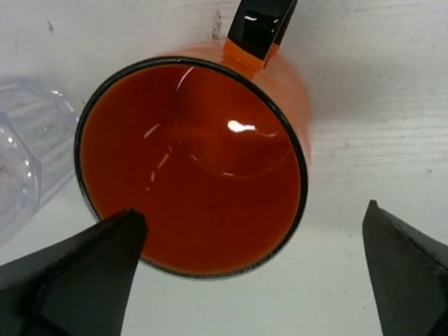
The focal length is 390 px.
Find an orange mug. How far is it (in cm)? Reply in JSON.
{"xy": [193, 137], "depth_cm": 22.0}
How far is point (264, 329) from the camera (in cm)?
28.5
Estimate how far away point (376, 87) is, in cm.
20.0
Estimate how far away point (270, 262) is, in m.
0.258
